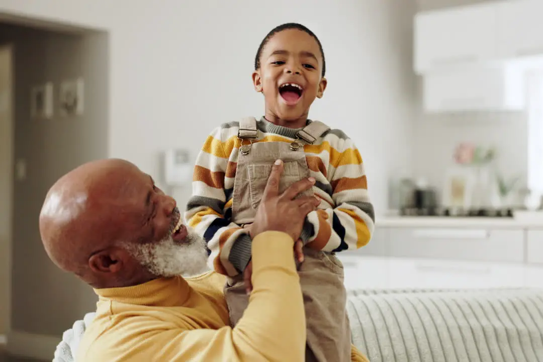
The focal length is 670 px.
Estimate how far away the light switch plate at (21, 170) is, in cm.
448.0
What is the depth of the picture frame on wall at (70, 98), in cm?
385.5
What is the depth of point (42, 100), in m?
4.242
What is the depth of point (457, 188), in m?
4.797
